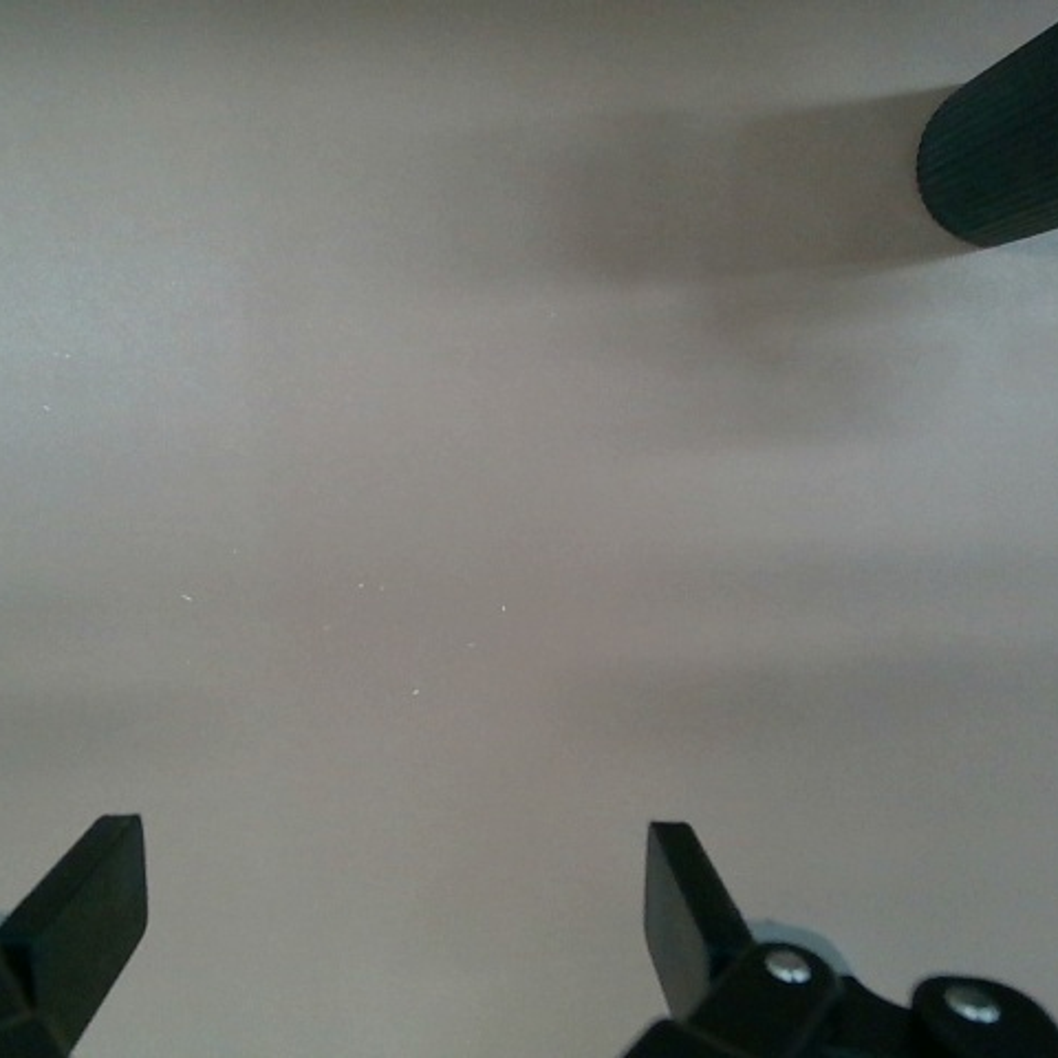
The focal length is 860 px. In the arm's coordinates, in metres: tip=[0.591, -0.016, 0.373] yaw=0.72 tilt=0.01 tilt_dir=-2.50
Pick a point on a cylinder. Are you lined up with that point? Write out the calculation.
Cylinder: pixel (1052, 120)
Going straight down, the gripper lands at: (444, 559)
Error right in the image ≈ 0.271 m
Error up in the image ≈ 0.212 m
Image right, in the arm's axes = (cos(yaw), sin(yaw)) = (cos(0.72), sin(0.72)) = (0.752, 0.659)
Image up, in the arm's axes = (-sin(yaw), cos(yaw)) = (-0.659, 0.752)
Move = error right · image right + error up · image up = 0.271 · (0.752, 0.659) + 0.212 · (-0.659, 0.752) = (0.064, 0.338) m
Goal = tip + move = (0.591, -0.016) + (0.064, 0.338) = (0.655, 0.322) m
Length of the move = √(0.064² + 0.338²) = 0.344 m
Lined up (within 0.02 m)? 0.344 ≥ 0.02, so no
